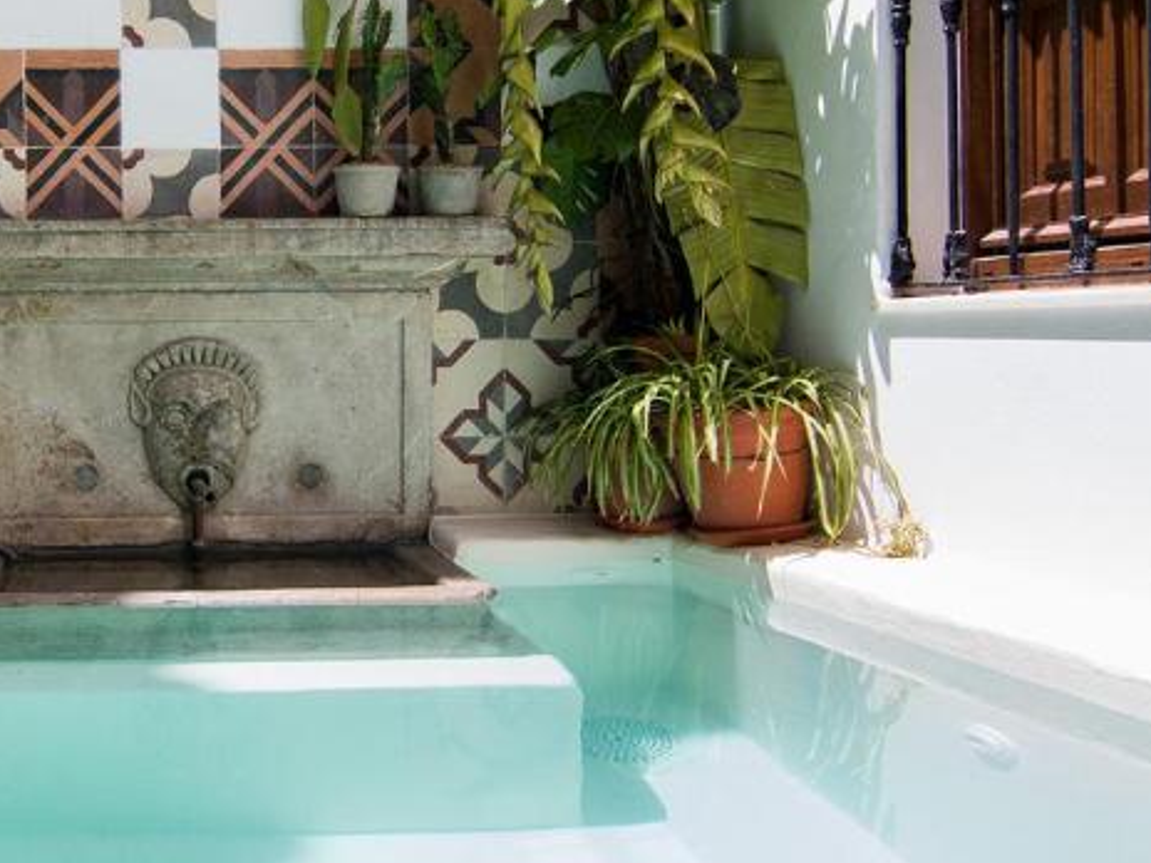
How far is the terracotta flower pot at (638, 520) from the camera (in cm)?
411.3
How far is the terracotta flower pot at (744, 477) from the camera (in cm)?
378.1
